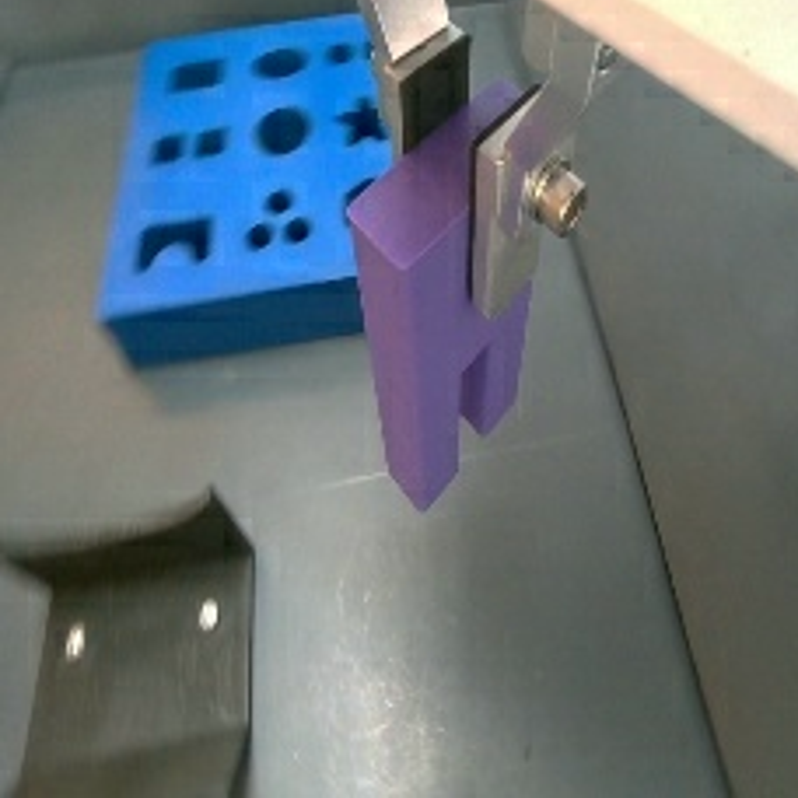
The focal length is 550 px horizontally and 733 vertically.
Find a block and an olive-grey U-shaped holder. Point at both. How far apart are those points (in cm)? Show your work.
Block: at (246, 155), depth: about 41.5 cm
Olive-grey U-shaped holder: at (145, 684), depth: about 30.3 cm
Difference across the image: about 25.3 cm
Depth difference = 41.5 - 30.3 = 11.2 cm
Straight-line distance = sqrt(difference across the image^2 + depth difference^2) = sqrt(25.3^2 + 11.2^2) = 27.7 cm
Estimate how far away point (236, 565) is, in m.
0.33
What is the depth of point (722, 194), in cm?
34.3
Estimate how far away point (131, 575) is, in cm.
31.9
